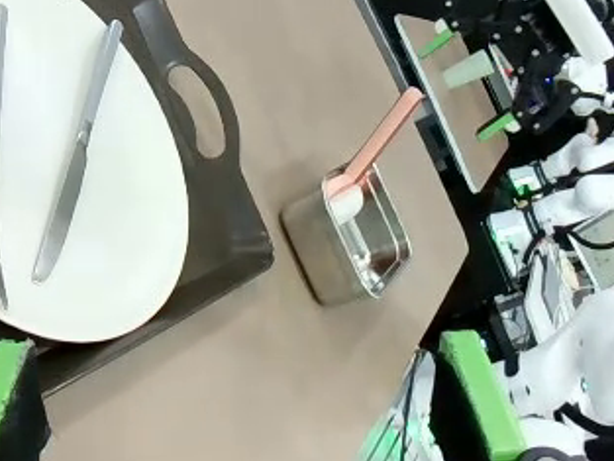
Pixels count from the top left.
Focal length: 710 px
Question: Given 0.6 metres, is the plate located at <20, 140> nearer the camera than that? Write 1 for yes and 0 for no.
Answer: 1

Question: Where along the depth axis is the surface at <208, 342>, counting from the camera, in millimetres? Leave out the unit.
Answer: 511

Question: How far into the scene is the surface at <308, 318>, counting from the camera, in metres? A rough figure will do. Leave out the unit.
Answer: 0.65

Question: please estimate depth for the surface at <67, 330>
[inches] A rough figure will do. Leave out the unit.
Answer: 14

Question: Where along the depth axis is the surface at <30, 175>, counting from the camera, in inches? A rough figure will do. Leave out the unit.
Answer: 16

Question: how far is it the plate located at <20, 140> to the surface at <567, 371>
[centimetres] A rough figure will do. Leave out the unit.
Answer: 93

